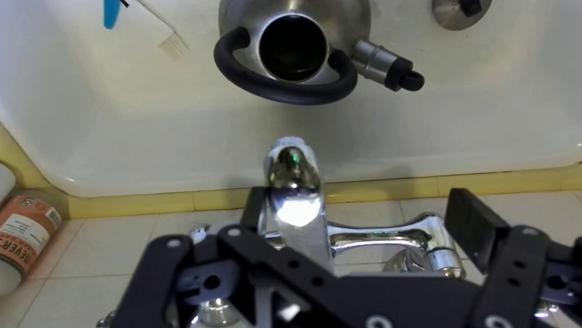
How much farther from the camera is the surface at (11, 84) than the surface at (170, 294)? ~12.1 in.
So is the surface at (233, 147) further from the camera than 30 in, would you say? No.
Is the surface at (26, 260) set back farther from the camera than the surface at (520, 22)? No.
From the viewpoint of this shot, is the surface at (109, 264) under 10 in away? No.
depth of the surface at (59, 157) ~17.5 in.
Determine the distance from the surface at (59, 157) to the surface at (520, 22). ~25.4 in.
